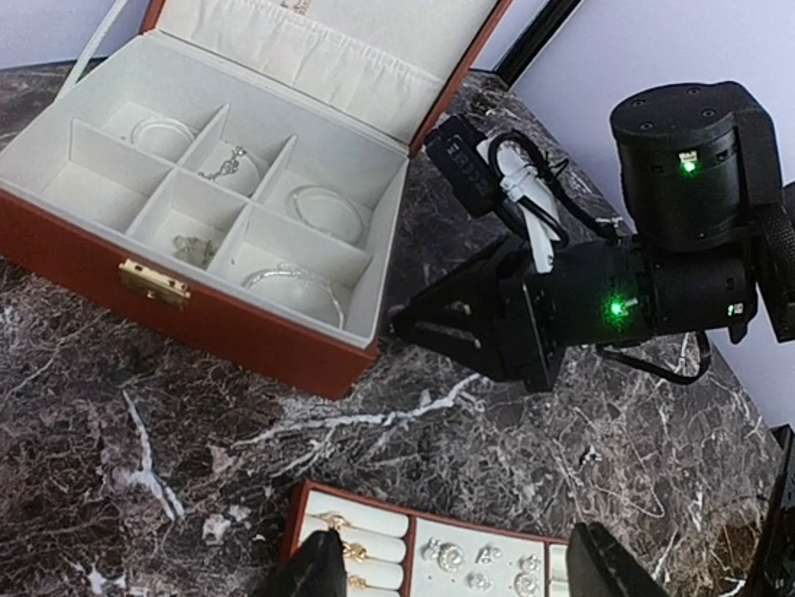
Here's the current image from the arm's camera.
[request] State the distance between the gripper fingertips and the box at (206, 187). [cm]
[reply] 25.9 cm.
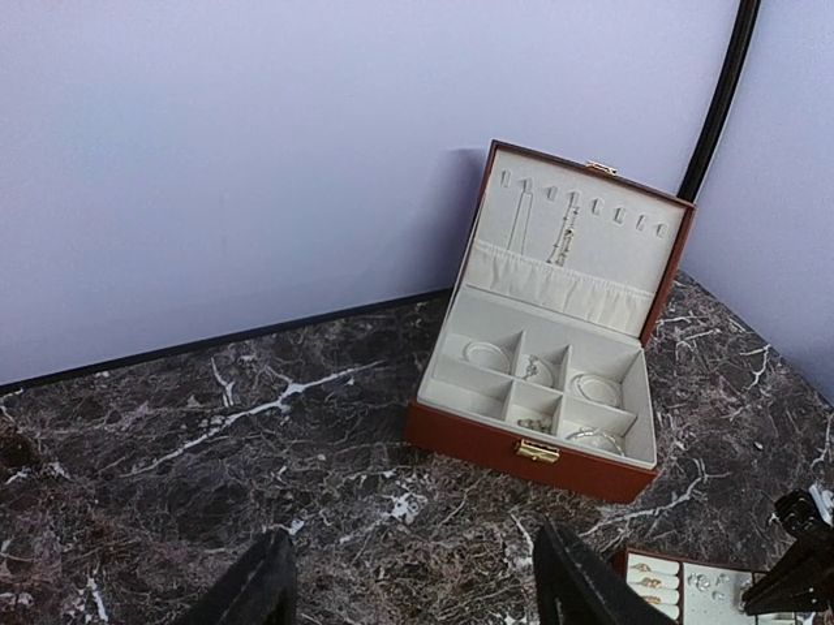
[request] State the distance between the gripper fingertips and the brown hinged box at (534, 391). [cm]
[reply] 35.9 cm.
